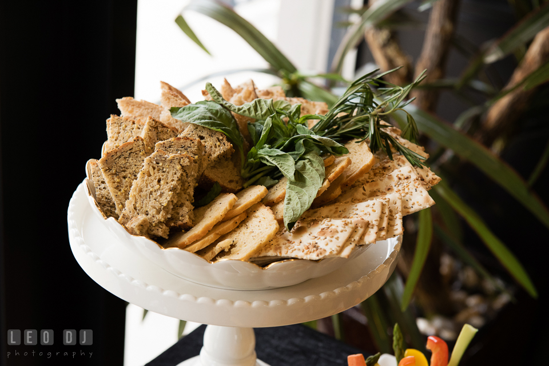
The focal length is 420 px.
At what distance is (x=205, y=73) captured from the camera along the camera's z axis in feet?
5.45

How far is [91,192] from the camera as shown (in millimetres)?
490

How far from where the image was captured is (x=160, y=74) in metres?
1.47

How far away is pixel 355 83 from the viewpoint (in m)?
0.58

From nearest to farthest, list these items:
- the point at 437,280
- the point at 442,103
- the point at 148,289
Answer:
the point at 148,289 → the point at 437,280 → the point at 442,103

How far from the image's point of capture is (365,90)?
57cm

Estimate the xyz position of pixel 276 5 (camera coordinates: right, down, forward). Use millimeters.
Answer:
(9, -797, 1904)

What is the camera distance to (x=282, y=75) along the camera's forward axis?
106 cm

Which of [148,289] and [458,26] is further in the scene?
[458,26]

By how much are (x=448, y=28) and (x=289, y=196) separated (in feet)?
3.68

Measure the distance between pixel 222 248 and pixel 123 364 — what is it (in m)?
0.93

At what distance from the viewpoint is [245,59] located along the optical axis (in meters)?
1.88

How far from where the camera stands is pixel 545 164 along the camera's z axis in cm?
157

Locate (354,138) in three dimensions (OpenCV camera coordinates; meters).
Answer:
(0.11, -0.06, 0.60)

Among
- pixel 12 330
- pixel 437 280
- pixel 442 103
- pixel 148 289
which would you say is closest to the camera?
pixel 148 289

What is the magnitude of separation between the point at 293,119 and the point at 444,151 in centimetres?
99

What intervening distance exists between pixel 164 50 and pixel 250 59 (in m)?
0.53

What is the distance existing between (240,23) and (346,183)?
0.66 meters

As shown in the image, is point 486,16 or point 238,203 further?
point 486,16

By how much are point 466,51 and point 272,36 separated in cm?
87

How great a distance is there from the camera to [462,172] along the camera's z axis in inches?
58.2

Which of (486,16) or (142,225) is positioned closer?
(142,225)

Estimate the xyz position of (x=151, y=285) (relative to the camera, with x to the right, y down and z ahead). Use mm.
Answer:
(-128, 106, 441)
